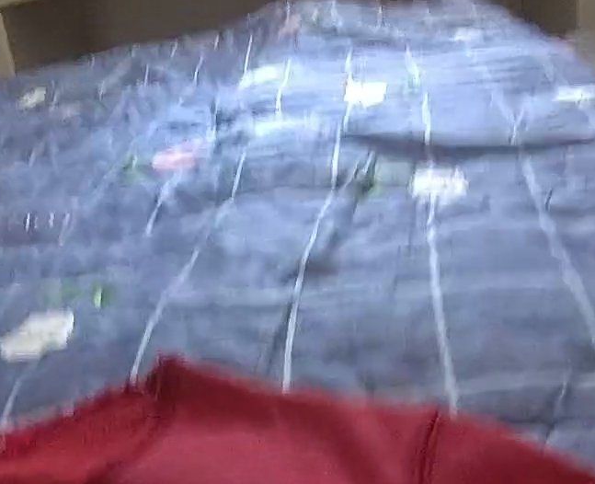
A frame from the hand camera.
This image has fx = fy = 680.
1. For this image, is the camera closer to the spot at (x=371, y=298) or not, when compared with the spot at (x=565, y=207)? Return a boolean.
True
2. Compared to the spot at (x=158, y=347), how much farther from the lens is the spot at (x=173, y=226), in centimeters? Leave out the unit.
13.7
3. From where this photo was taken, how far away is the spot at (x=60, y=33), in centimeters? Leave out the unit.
181.8
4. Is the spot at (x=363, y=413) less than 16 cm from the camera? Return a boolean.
False
